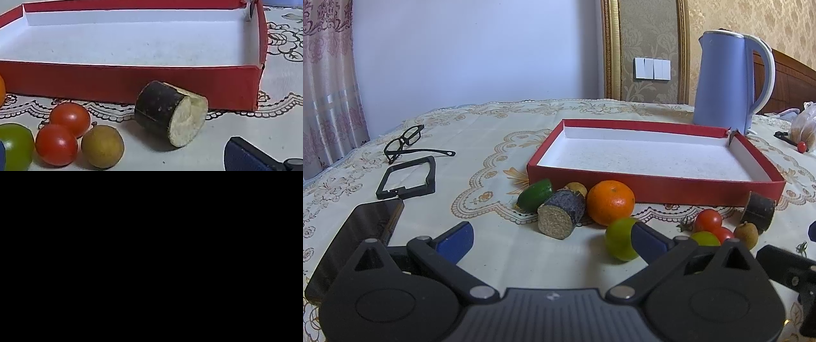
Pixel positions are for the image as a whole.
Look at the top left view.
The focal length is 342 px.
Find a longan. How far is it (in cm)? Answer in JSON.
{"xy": [103, 146], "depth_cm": 19.1}
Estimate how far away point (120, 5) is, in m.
0.43
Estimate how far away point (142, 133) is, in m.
0.23
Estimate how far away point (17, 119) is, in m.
0.26
